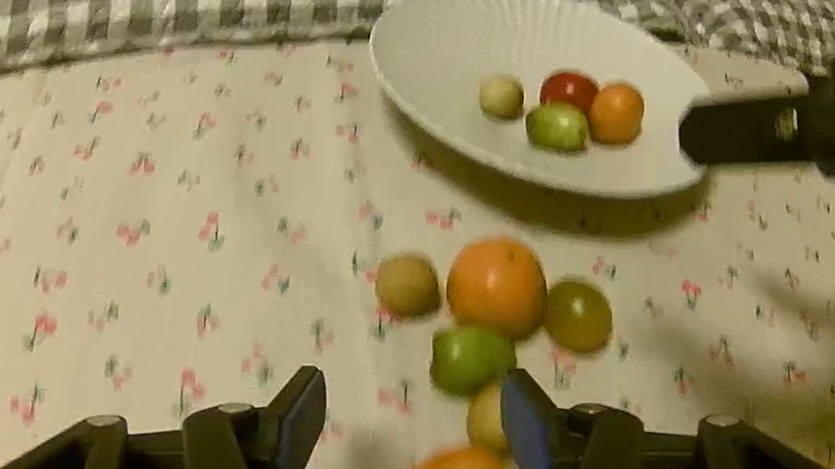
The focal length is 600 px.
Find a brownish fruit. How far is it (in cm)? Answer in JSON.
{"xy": [408, 286], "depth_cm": 25.0}
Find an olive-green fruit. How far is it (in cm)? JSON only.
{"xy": [578, 317], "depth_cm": 24.6}
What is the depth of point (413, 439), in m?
0.220
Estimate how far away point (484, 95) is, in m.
0.348
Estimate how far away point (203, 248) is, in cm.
26.7
